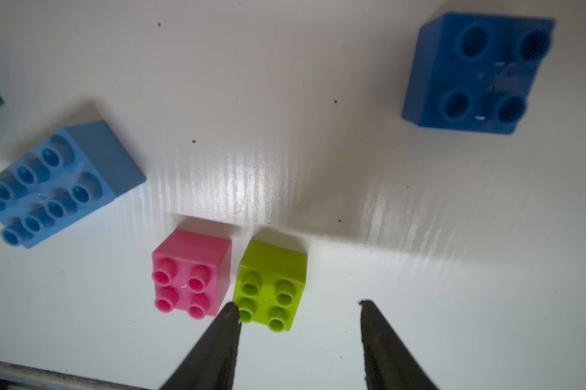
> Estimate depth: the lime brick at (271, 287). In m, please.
Approx. 0.113 meters
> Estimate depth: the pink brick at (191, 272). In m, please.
Approx. 0.114 meters
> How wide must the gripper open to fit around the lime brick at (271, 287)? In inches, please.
Approx. 1.3 inches
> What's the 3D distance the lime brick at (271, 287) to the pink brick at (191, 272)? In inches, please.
Approx. 1.6 inches
